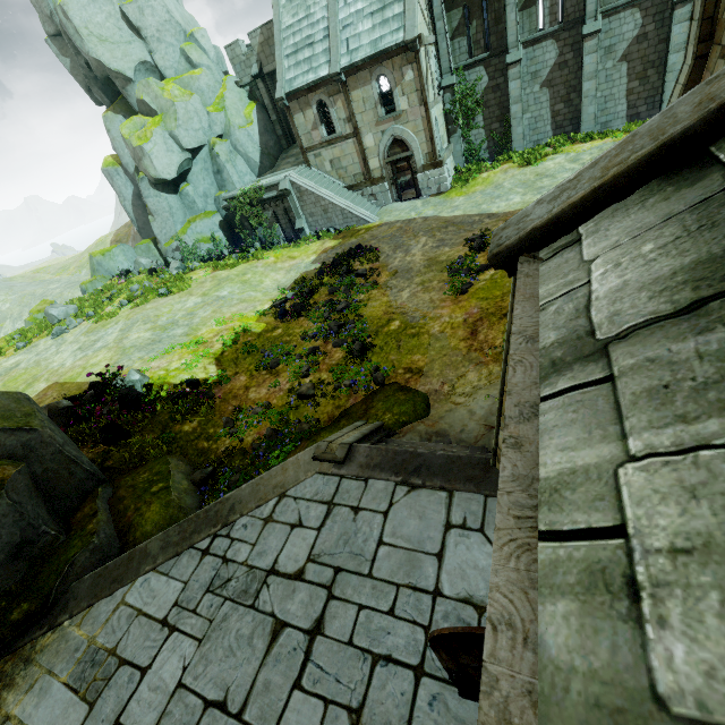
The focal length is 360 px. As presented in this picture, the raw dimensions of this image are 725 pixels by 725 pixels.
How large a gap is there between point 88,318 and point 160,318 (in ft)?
22.3

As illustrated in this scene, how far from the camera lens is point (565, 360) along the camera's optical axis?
1896 mm

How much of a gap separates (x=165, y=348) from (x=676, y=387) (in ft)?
51.9

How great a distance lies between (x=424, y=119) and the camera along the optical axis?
66.2ft

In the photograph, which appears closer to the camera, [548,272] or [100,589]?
[548,272]

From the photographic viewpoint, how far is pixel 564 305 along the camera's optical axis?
2.24m

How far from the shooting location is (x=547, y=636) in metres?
1.12

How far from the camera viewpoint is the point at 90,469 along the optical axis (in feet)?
28.7

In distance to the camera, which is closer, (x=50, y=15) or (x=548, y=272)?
(x=548, y=272)

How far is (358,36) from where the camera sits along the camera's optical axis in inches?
757

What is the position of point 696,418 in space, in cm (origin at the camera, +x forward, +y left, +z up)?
(124, -114, -19)

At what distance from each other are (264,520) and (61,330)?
20.8m

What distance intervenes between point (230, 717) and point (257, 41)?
33.4 meters

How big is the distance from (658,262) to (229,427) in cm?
1066

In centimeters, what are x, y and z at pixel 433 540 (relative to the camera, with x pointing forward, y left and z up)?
(533, -104, -262)

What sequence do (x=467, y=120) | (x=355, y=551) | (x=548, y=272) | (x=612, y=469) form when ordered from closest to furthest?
(x=612, y=469)
(x=548, y=272)
(x=355, y=551)
(x=467, y=120)

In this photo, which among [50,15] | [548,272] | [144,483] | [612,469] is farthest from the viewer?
[50,15]

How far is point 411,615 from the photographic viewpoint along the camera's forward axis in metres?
4.69

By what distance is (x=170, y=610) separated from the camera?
19.0ft

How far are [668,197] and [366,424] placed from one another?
7238 millimetres

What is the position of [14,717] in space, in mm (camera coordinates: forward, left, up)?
(5270, 5064, -5162)

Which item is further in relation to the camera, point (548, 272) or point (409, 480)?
point (409, 480)

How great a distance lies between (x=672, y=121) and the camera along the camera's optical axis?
7.75ft
